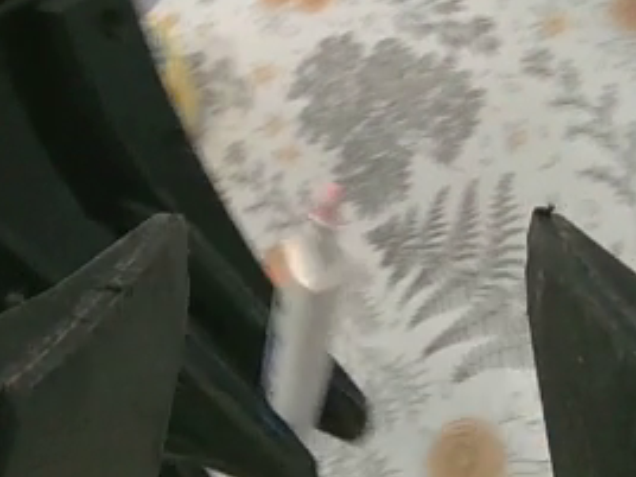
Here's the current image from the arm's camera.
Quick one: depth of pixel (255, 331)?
I'd estimate 22 cm.
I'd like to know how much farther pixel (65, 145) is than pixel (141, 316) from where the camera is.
by 10 cm
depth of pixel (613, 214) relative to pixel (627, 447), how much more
33 cm, approximately.
